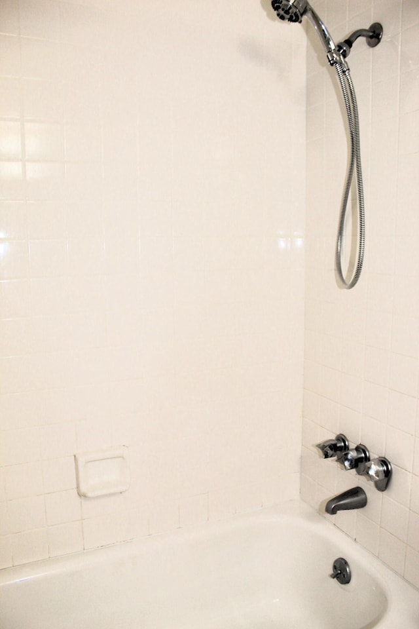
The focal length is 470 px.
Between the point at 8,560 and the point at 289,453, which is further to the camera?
the point at 289,453

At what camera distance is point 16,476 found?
1.45 m

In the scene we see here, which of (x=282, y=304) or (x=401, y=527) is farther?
(x=282, y=304)

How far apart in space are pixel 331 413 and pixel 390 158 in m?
0.86

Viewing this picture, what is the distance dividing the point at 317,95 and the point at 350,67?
0.18 meters

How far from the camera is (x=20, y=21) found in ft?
4.35

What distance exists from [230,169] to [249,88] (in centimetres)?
28

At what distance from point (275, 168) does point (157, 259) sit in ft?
1.82

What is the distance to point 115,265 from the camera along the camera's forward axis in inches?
59.1

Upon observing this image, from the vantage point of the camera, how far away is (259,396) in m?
1.76

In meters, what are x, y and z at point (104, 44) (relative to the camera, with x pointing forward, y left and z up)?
(1.42, 0.32, 0.81)

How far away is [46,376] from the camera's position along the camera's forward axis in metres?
1.46

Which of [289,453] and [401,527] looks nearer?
[401,527]

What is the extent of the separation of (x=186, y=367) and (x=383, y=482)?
28.2 inches

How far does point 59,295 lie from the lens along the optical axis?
1449mm

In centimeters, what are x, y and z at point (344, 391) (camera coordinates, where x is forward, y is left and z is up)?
(160, -46, -26)

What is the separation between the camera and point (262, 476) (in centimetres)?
179

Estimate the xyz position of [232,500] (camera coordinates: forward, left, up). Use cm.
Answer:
(175, -9, -69)

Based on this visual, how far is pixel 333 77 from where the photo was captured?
5.15ft

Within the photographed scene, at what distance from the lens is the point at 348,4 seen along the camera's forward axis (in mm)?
1464

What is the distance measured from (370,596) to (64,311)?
4.15 feet
